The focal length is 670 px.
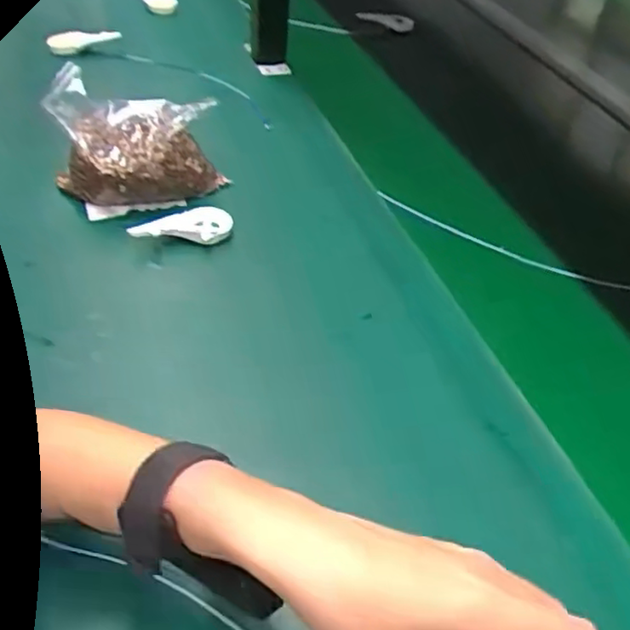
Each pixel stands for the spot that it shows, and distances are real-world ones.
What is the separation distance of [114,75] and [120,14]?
0.293 meters

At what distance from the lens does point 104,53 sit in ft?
3.294

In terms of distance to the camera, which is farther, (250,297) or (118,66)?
(118,66)

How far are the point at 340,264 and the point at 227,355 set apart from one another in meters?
0.134

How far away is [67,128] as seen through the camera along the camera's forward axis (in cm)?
68.1

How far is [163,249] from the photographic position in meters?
0.638

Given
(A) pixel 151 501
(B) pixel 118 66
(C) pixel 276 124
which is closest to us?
(A) pixel 151 501

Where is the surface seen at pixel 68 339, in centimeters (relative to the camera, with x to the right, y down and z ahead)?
(-20.4, 2.0, 55.8)

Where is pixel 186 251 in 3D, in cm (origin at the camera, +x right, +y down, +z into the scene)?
(-12.4, -6.1, 64.5)

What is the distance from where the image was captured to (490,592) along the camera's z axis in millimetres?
253

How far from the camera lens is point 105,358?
55.2 cm

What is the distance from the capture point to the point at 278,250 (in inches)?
25.17

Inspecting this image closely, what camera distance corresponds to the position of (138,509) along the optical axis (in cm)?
31.2

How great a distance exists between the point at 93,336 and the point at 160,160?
0.208m

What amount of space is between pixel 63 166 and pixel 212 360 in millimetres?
290

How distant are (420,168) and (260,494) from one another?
3.478 ft

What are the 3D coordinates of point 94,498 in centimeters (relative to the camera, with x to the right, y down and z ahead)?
(-11.3, 9.4, 34.5)

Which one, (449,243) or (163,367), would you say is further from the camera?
(449,243)

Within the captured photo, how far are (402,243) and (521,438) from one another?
221 millimetres

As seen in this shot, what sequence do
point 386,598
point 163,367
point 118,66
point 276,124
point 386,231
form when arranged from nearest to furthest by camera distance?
point 386,598, point 163,367, point 386,231, point 276,124, point 118,66

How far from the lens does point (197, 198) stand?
698mm

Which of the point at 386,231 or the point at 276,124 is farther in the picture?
the point at 276,124

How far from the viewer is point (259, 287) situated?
0.613 meters
